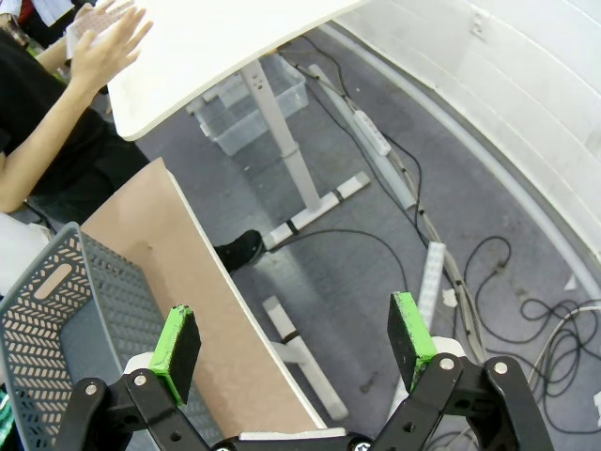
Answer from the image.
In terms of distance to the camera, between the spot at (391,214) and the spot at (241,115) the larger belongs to the spot at (241,115).
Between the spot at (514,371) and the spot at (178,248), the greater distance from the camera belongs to the spot at (178,248).
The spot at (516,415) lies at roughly 6.5 cm from the camera.
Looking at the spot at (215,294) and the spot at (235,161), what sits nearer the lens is the spot at (215,294).
